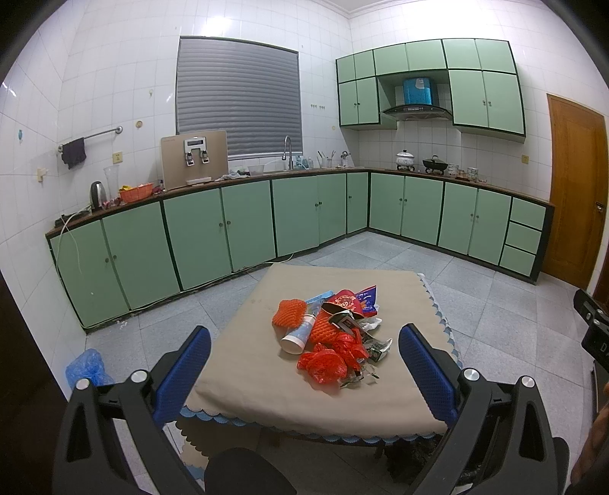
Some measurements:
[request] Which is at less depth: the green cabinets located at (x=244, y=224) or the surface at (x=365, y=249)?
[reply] green cabinets located at (x=244, y=224)
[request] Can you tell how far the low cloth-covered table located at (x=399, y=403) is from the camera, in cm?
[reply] 33.9
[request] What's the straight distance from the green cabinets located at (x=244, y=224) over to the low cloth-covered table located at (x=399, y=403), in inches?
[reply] 64.9
